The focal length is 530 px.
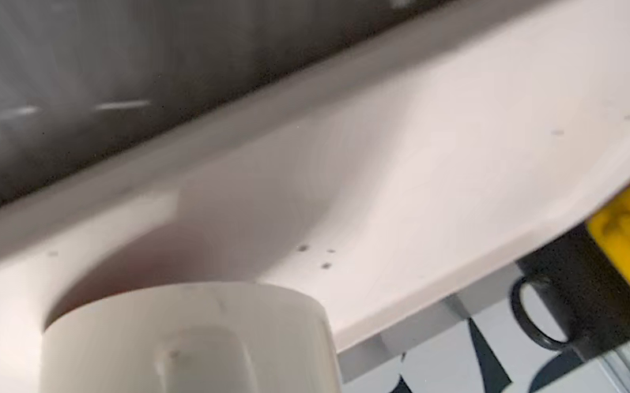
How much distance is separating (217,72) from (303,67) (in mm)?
20

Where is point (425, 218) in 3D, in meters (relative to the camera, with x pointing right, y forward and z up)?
(0.046, 0.242, -0.010)

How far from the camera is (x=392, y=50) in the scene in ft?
0.332

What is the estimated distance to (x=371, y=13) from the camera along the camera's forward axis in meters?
0.107

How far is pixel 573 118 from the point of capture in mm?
229

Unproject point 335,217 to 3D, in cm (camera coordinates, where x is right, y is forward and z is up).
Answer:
(0.6, 18.4, -0.7)

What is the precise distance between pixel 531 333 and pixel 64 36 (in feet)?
1.647

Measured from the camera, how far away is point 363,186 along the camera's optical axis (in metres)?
0.174

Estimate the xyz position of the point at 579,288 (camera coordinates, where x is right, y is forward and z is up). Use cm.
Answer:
(22.4, 51.0, -7.7)

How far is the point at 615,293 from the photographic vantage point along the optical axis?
1.637 ft

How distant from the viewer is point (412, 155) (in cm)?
17.3

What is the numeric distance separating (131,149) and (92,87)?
1.9cm

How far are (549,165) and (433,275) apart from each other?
0.117 m

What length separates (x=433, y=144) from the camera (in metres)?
0.176

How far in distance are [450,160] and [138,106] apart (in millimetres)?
130

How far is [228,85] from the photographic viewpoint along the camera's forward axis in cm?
10.0

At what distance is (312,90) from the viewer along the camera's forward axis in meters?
0.097
